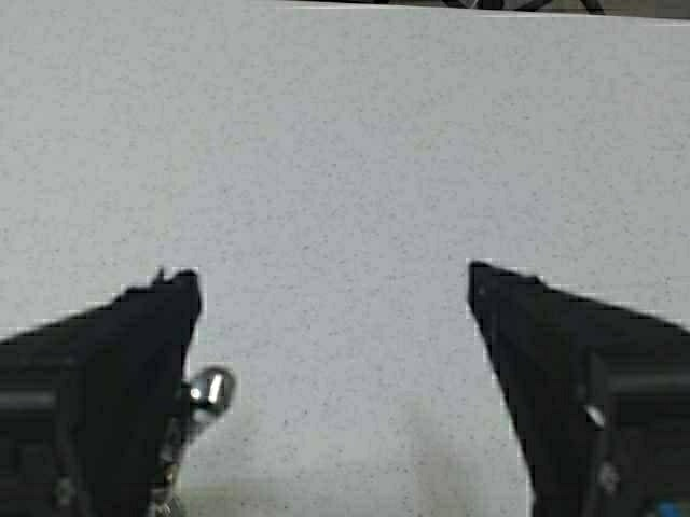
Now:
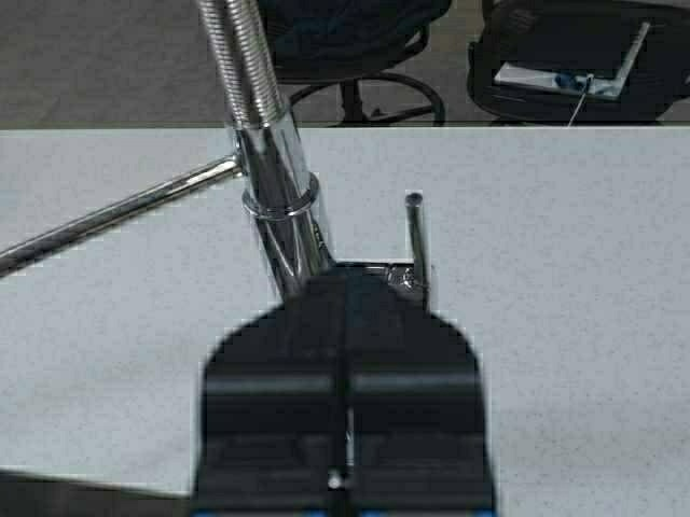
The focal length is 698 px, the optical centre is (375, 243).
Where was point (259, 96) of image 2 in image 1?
out of view
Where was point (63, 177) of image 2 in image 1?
out of view
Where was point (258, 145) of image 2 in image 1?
out of view
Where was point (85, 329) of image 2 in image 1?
out of view
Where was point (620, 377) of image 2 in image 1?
[445, 415]
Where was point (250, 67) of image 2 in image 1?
out of view
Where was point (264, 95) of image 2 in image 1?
out of view
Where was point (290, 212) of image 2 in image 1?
out of view
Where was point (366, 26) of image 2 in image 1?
out of view
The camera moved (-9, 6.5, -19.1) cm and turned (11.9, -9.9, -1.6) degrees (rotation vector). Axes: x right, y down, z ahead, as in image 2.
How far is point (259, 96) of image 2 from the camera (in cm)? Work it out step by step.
Same point in image 1: out of view, so can't triangulate
Depth by eye ≈ 29.5 cm
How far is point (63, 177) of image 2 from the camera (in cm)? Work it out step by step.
Same point in image 1: out of view, so can't triangulate
Depth by eye ≈ 80.4 cm
